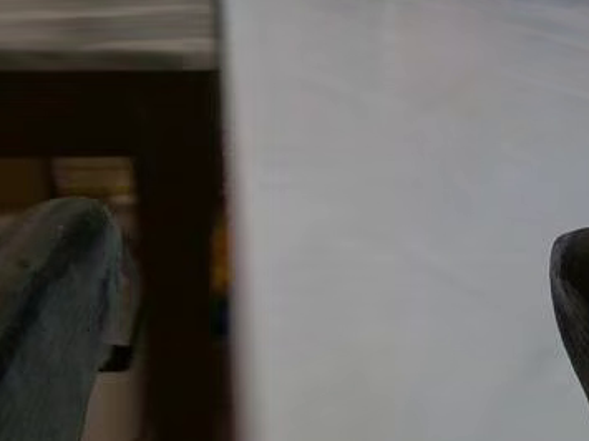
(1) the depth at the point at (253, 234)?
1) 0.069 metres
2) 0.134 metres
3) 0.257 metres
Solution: 3
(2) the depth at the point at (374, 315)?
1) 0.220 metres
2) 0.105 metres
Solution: 1
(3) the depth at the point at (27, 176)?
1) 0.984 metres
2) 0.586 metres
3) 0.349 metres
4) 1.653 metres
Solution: 1
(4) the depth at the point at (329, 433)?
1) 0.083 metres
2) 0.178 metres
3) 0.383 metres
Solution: 2
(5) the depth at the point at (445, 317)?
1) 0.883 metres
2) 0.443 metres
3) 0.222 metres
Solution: 3
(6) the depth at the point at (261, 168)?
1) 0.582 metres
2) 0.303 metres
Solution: 2
